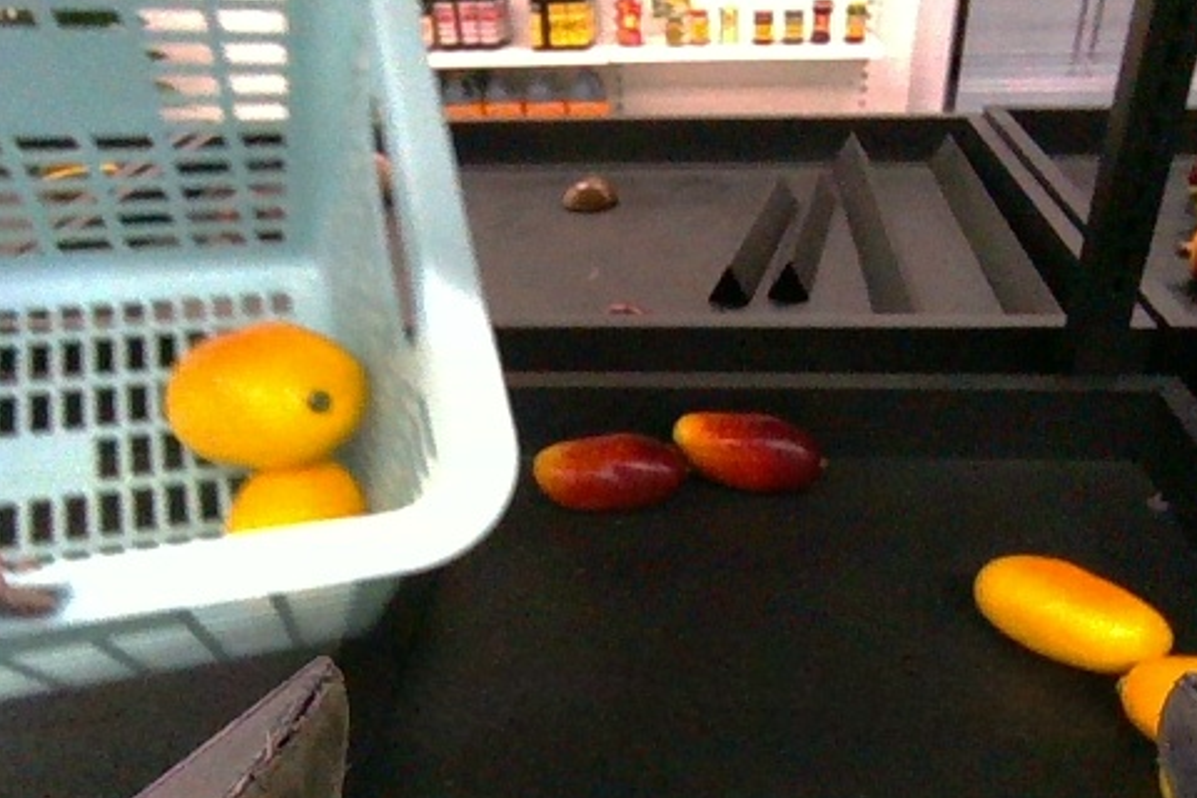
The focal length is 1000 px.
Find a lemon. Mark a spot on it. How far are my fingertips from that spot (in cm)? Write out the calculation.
Where the fingertips would meet: pixel (749, 703), depth ≈ 10.0 cm
Lemon: pixel (293, 492), depth ≈ 41.4 cm
Forward = object depth - fingertip depth = 41.4 - 10.0 = 31.4 cm
Right of the fingertips ≈ -16.6 cm
Down from the fingertips ≈ -1.8 cm
Total distance = √(forward² + right² + down²) = √(31.4² + (-16.6)² + (-1.8)²) = 35.6 cm
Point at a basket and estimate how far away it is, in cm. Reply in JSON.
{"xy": [175, 195], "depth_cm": 44.7}
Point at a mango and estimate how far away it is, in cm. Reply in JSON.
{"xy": [268, 395], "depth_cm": 40.6}
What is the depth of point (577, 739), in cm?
61.4
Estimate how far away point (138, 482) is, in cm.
43.6
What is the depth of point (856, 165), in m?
1.398
